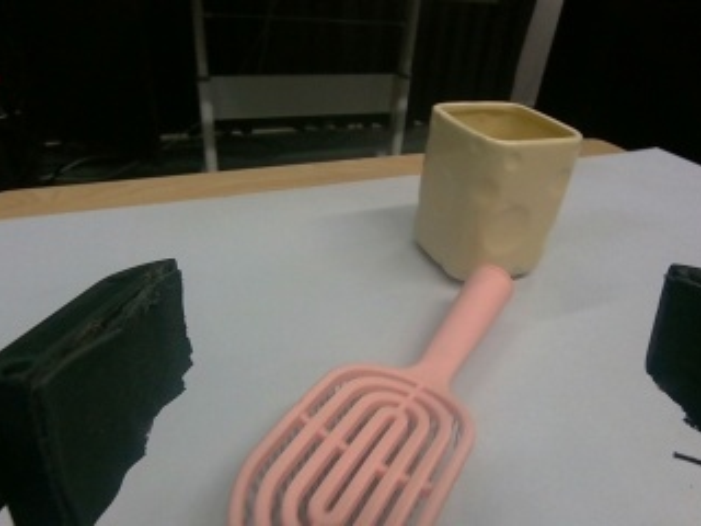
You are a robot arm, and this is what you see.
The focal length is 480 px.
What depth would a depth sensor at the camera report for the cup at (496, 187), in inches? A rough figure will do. 12
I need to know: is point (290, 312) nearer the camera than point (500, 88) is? Yes
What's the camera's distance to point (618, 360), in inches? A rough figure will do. 12
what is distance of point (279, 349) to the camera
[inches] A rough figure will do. 11
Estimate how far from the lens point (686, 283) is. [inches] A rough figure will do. 3
